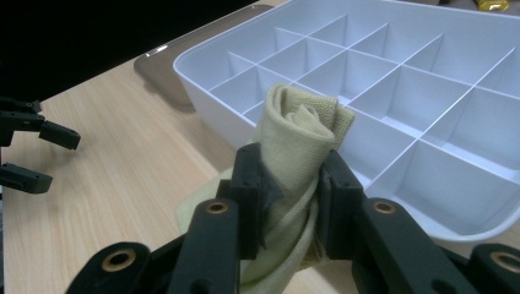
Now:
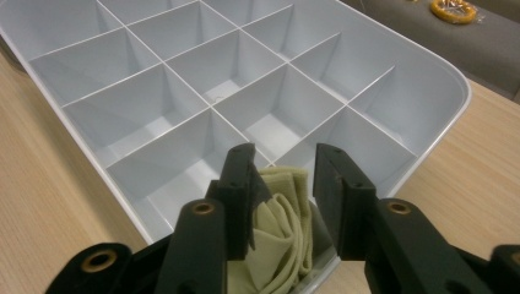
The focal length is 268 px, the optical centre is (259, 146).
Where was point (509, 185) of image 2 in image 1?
out of view
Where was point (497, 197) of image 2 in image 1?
out of view
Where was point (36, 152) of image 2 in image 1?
[198, 168]
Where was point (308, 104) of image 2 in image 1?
[427, 98]
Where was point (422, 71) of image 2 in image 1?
out of view
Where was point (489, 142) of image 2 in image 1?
out of view
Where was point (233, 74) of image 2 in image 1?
[342, 90]
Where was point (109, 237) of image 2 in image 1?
hidden
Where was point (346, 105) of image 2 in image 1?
[474, 87]
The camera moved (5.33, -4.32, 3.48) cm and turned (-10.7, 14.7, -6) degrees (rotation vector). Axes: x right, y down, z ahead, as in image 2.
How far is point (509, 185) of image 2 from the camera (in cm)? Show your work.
In image 1: out of view, so can't triangulate
Depth ~ 24.4 cm
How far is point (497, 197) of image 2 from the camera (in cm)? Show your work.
In image 1: out of view, so can't triangulate
Depth ~ 23.5 cm
